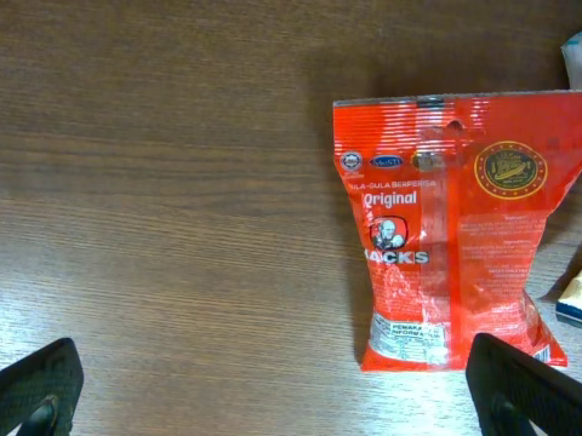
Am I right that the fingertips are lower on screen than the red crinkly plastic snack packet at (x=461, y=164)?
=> Yep.
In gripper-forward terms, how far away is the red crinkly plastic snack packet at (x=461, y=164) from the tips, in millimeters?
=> ~100 mm.
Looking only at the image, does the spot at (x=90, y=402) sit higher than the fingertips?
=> Nope.
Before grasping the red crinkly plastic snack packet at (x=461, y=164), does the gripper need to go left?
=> Nope.
